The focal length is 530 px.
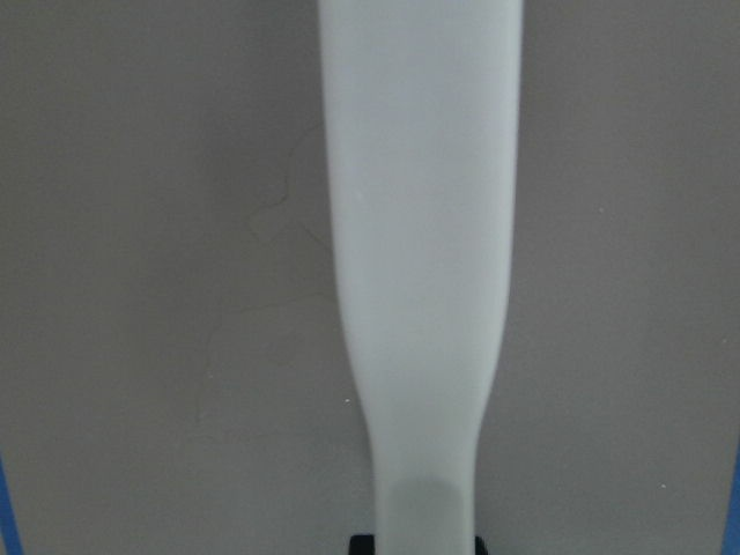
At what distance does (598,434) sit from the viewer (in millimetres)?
276

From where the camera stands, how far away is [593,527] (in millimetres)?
291

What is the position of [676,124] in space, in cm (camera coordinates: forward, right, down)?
(23.5, 13.5, -6.7)

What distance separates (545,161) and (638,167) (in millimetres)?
42

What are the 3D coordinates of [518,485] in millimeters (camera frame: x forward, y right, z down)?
(286, 79, 112)

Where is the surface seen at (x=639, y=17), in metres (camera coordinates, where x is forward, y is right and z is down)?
(0.224, 0.113, -0.109)

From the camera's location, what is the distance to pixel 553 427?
27.6cm

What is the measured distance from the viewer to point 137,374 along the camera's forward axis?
0.277 meters

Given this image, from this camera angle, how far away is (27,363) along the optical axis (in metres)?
0.278

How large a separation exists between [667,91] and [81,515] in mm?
371

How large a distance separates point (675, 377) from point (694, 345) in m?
0.019

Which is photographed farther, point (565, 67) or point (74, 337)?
point (74, 337)

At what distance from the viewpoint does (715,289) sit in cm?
25.4

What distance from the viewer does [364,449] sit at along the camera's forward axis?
0.929 feet

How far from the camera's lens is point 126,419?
28.5 centimetres

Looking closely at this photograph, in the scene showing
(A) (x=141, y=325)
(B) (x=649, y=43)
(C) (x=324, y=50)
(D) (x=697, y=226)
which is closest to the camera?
(C) (x=324, y=50)

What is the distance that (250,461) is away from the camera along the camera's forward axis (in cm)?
28.8

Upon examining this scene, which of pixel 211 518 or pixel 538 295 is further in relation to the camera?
pixel 211 518

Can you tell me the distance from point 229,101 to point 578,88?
154mm

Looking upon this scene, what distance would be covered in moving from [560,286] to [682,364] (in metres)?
0.076

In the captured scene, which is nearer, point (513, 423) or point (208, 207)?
point (208, 207)

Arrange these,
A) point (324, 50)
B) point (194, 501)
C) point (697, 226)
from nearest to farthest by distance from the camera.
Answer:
point (324, 50), point (697, 226), point (194, 501)

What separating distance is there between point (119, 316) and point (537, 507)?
0.241 meters
